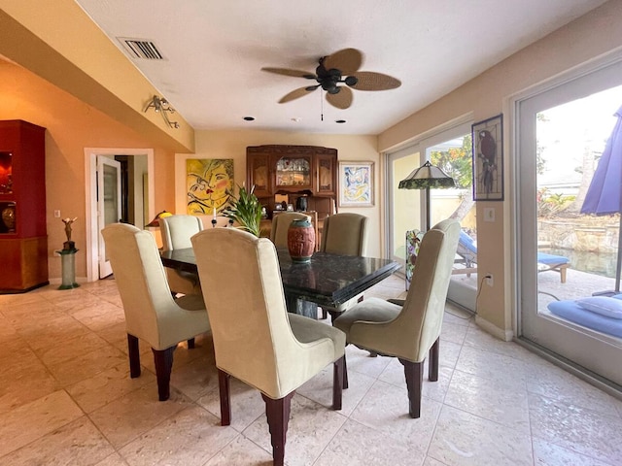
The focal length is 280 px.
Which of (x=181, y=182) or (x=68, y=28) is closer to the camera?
(x=68, y=28)

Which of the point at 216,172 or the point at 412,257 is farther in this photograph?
the point at 216,172

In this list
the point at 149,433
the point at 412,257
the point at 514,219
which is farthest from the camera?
the point at 412,257

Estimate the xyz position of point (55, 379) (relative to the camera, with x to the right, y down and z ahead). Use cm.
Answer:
(-170, 97, 185)

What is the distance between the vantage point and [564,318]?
6.72 ft

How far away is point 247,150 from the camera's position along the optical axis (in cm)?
437

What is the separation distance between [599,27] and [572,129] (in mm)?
595

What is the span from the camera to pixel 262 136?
4.67 metres

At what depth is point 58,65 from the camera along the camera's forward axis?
69.8 inches

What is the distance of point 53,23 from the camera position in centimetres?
159

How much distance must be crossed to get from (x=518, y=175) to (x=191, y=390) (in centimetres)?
289

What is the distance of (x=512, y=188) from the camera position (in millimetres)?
2318

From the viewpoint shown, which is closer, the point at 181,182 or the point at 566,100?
the point at 566,100

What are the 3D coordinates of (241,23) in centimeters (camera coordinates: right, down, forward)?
(-47, -141, 188)

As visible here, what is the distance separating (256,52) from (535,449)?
3002 mm

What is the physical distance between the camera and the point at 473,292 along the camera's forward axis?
9.57ft

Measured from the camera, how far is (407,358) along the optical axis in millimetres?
1412

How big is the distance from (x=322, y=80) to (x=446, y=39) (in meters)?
0.95

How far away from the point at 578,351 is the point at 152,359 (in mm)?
3045

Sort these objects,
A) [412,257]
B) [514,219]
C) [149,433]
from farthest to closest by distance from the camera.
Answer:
1. [412,257]
2. [514,219]
3. [149,433]

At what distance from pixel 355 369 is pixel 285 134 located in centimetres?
386

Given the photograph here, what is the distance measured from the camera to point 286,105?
342 centimetres

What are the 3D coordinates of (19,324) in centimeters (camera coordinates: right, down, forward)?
(-287, 91, 275)
